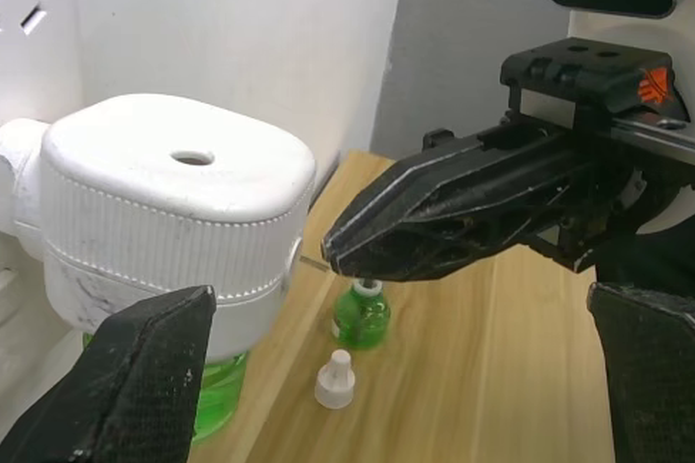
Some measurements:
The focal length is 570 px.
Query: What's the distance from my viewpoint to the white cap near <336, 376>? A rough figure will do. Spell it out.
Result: thirty-five centimetres
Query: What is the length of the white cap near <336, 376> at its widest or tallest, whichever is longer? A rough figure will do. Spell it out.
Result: four centimetres
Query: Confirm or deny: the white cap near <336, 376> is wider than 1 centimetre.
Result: yes
